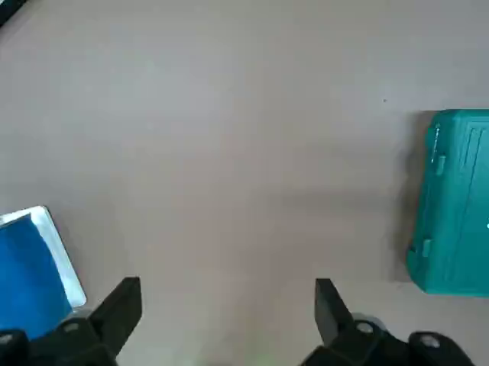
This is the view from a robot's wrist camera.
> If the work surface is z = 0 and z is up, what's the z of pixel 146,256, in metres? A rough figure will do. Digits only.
0.00
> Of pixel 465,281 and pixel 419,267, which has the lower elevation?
pixel 419,267
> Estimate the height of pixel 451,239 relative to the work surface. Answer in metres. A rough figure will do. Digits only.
0.08
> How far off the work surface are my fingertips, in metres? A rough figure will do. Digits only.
0.44
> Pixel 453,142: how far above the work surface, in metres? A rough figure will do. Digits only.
0.07
